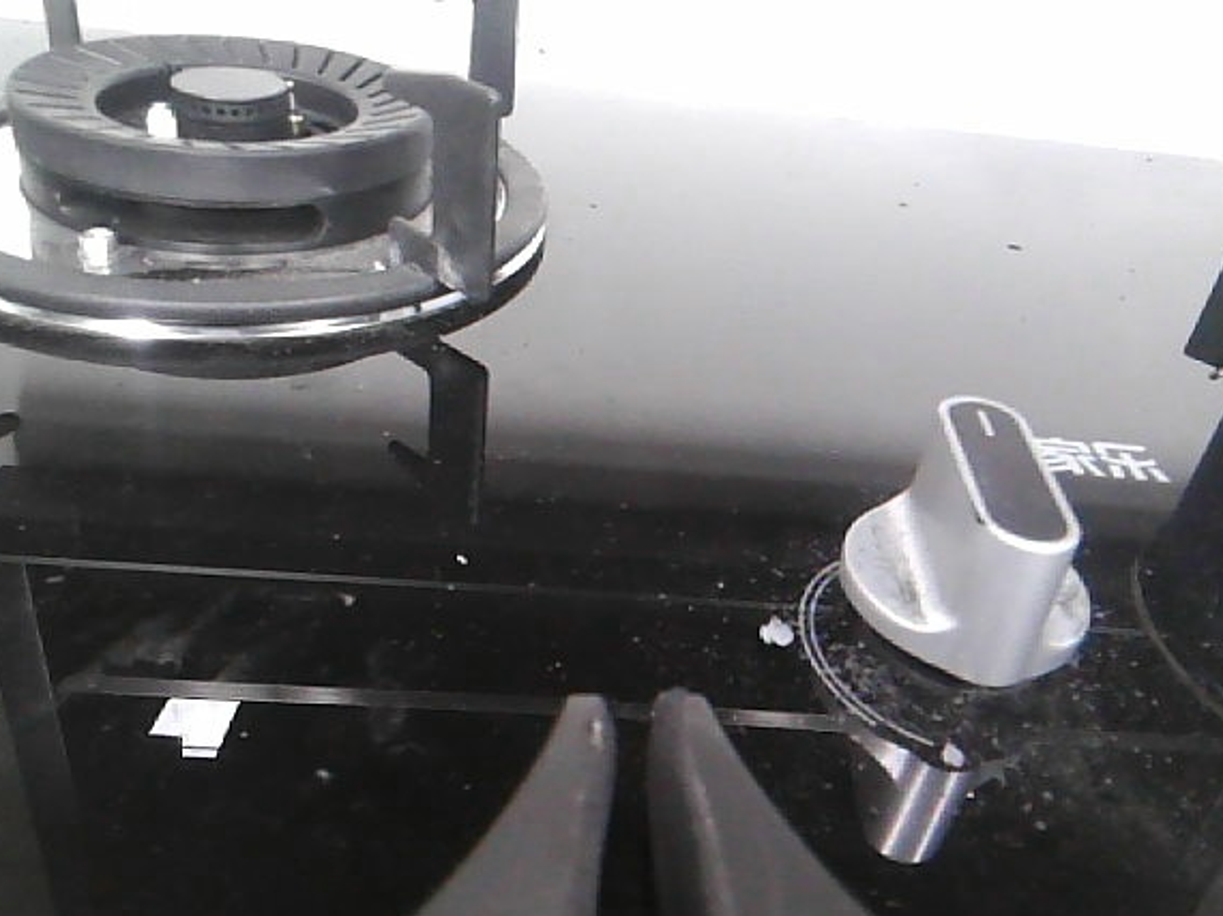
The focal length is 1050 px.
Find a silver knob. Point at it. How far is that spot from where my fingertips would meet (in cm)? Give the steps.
Where the fingertips would meet: pixel (634, 772), depth ≈ 11.6 cm
Silver knob: pixel (960, 569), depth ≈ 17.0 cm
Ahead = object depth - fingertip depth = 17.0 - 11.6 = 5.4 cm
Right of the fingertips ≈ 5.2 cm
Down from the fingertips ≈ -1.7 cm
Distance = sqrt(ahead^2 + right^2 + down^2) = sqrt(5.4^2 + 5.2^2 + (-1.7)^2) = 7.7 cm
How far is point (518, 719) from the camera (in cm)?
17.2
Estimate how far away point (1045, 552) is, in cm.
16.0
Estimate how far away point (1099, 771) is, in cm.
17.7
